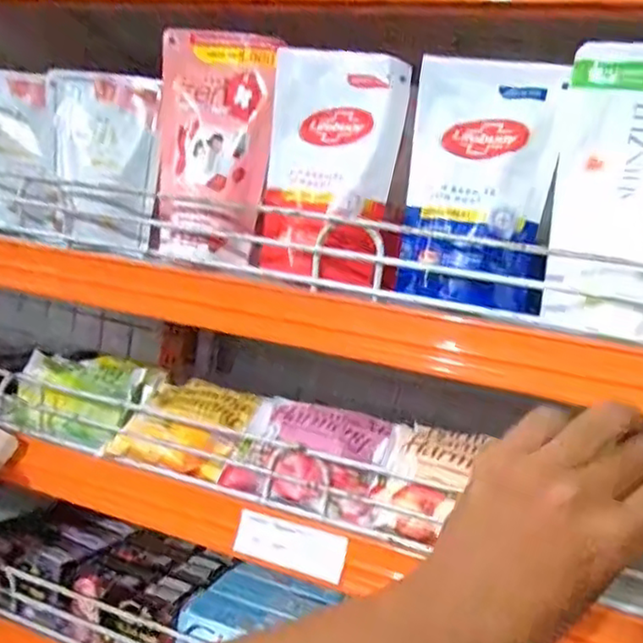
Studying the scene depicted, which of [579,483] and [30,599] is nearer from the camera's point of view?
[579,483]

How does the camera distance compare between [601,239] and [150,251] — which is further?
[150,251]

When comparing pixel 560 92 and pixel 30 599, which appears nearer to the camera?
pixel 560 92

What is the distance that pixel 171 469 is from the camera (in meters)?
0.474

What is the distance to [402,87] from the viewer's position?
0.420m

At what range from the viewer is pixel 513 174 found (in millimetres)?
391

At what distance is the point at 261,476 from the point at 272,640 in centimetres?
17.1

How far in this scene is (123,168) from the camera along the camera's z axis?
1.552 ft

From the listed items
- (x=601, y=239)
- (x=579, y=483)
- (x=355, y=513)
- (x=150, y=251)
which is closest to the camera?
(x=579, y=483)

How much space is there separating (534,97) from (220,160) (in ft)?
0.653

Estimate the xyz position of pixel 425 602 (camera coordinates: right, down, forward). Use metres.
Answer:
(0.044, 0.118, 0.281)

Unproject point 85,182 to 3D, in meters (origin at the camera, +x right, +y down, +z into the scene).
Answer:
(-0.169, -0.100, 0.479)

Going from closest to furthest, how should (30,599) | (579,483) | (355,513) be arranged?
(579,483) → (355,513) → (30,599)

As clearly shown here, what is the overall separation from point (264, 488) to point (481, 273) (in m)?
0.200

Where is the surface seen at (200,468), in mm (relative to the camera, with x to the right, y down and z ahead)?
(-85, 102, 468)

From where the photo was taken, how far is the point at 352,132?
424mm

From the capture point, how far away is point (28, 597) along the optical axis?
528mm

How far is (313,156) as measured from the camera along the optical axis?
43.4 centimetres

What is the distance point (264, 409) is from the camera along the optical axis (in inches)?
19.35

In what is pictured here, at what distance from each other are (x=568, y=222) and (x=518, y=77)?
0.302 ft

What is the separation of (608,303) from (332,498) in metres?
0.206

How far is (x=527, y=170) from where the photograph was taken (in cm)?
38.9

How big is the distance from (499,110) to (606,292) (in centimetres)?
12.3
